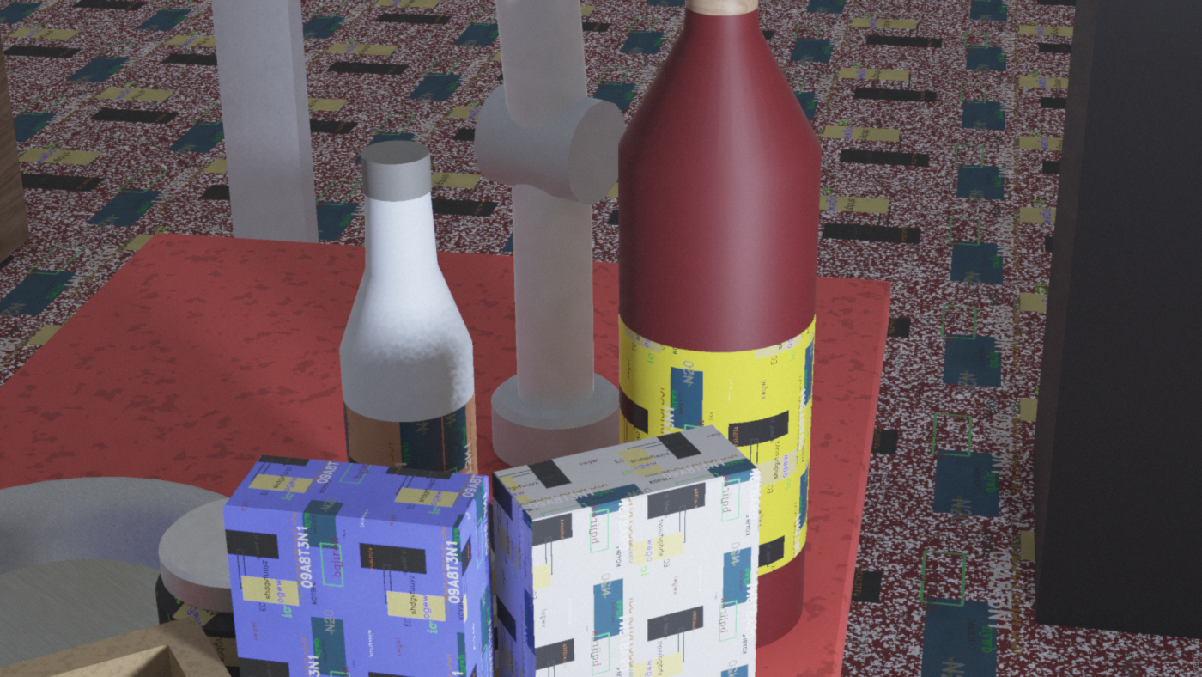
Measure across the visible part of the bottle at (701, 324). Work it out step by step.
True size ≈ 8.6 cm
Edges: (619, 324), (814, 324)
Size in the image = 814 - 619 = 195 px
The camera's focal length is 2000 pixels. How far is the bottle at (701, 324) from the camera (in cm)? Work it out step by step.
Depth = focal length * true size / size in the image = 2000 * 8.6 / 195 = 88.2 cm
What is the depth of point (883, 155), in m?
3.252
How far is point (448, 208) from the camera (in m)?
3.062
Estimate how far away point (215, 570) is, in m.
0.775
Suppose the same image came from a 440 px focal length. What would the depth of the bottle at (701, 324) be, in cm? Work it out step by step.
Depth = focal length * true size / size in the image = 440 * 8.6 / 195 = 19.4 cm
